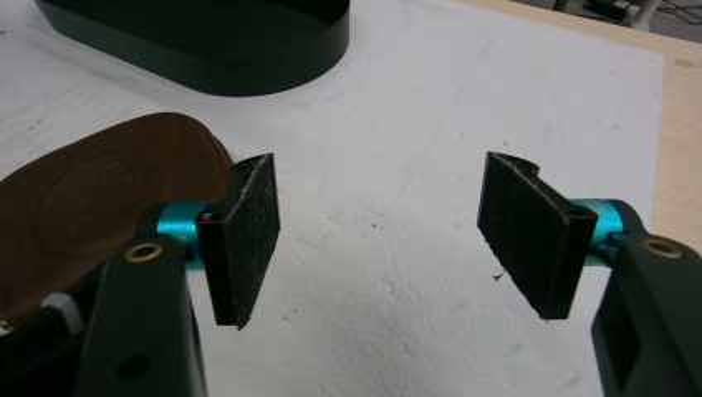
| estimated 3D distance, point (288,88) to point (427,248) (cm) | 15.1 |
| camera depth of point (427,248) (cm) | 17.6 |
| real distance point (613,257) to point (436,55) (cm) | 24.1 |
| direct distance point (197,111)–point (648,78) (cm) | 32.2 |
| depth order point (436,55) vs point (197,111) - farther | point (436,55) |
